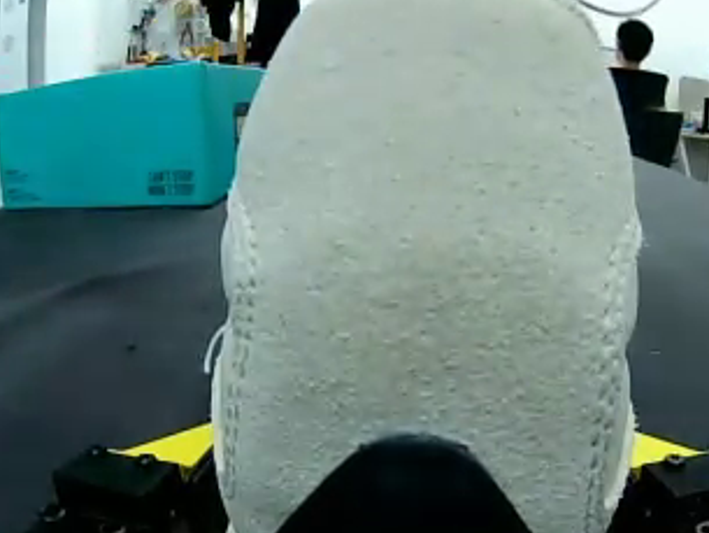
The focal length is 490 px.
Query: Please compare point (217, 327) and point (373, 357) and say which is nearer to the camera.
Result: The nearer one is point (373, 357).
Query: From this vantage point, how far off is point (56, 89)?
Result: Point (56, 89) sits about 43.3 cm away.
Query: What's the camera-distance offset of point (689, 15) beyond point (391, 29)?
Result: Estimated 248.5 cm.
Query: What's nearer the camera in this picture, point (105, 424) or point (303, 268)?
Result: Point (303, 268), I think.
